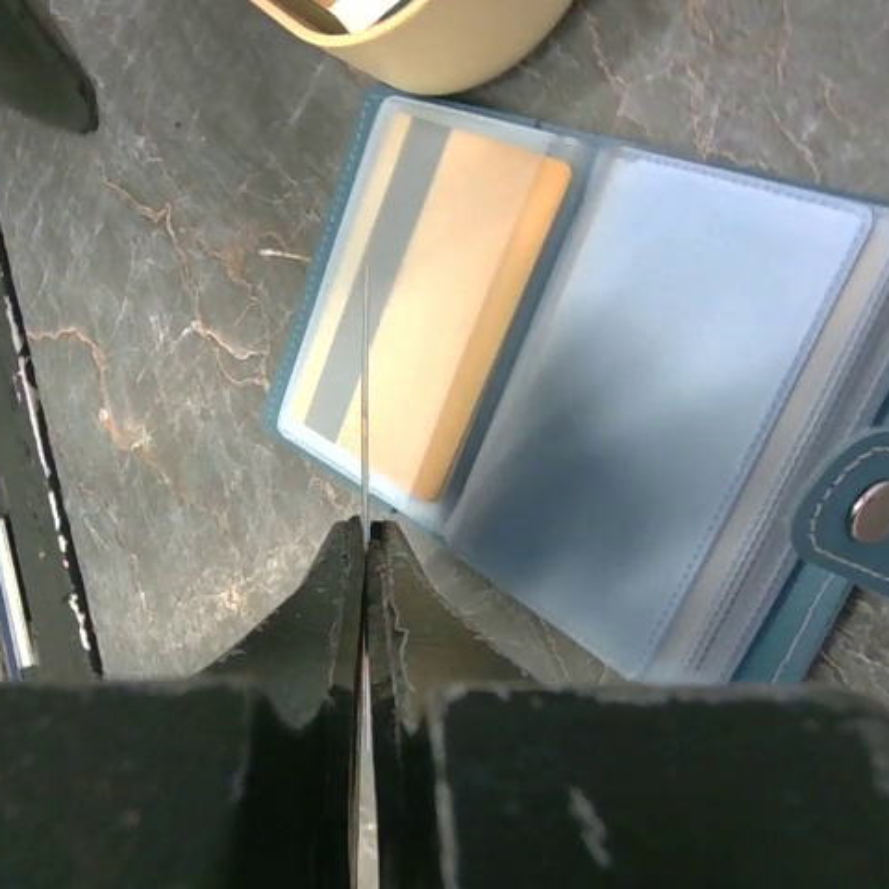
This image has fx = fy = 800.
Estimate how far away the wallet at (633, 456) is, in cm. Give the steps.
Actual size ≈ 9.8 cm
Edge pixels: (591, 650), (699, 164)
Size in pixels = √((699 - 591)² + (650 - 164)²) = 498 px
Depth = focal length · actual size / size in pixels = 800 · 9.8 / 498 = 15.7 cm
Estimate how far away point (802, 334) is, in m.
0.140
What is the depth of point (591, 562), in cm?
16.5
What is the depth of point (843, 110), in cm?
14.9
